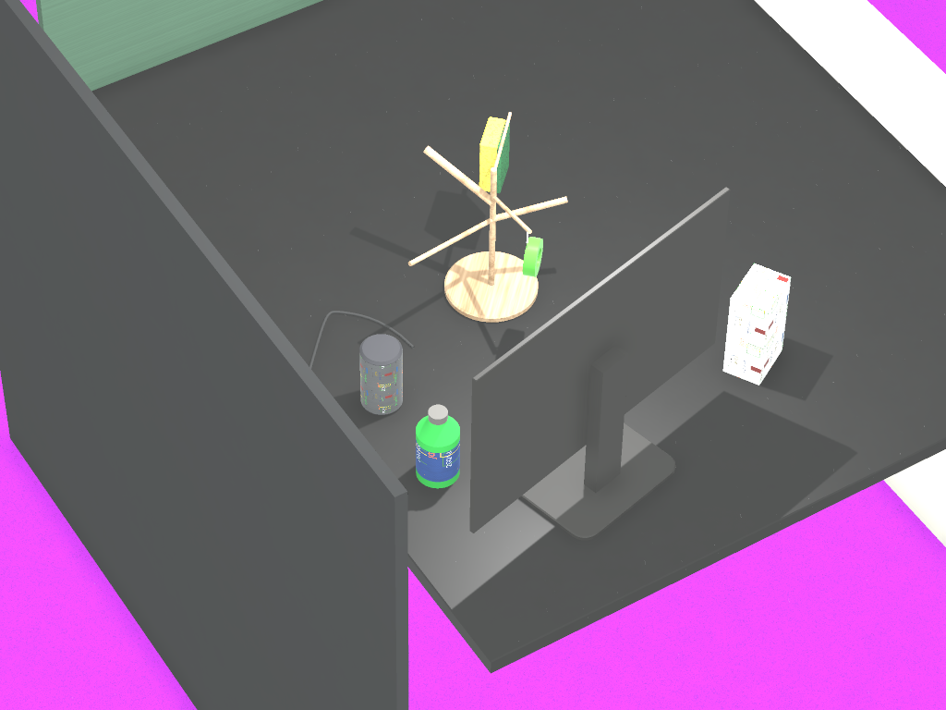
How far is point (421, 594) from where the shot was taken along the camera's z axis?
565.9 cm

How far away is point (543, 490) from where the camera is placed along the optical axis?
4.79m

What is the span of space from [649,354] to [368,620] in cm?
62.3

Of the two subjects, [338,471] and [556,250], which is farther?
[556,250]

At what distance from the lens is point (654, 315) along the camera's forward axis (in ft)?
15.32

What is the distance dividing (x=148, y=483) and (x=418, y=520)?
0.62 m

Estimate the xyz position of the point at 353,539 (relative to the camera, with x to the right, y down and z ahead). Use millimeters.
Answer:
(-166, 256, 4372)

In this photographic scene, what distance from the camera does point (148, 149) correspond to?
5.30 meters

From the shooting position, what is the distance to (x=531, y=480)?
4.66 m

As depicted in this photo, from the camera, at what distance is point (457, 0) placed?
18.268ft

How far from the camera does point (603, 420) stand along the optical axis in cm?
466.8

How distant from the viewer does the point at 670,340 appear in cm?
475.4

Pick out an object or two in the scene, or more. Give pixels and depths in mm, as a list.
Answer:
- monitor [592, 381]: 4617 mm
- sponge [491, 153]: 4938 mm

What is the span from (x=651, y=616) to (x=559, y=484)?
90.2 cm

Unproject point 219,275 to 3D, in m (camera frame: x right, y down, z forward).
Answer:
(-0.358, -0.113, 4.432)

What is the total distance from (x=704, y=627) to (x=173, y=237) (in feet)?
4.96

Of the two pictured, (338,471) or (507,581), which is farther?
(507,581)

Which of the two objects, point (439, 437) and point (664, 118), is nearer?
point (439, 437)
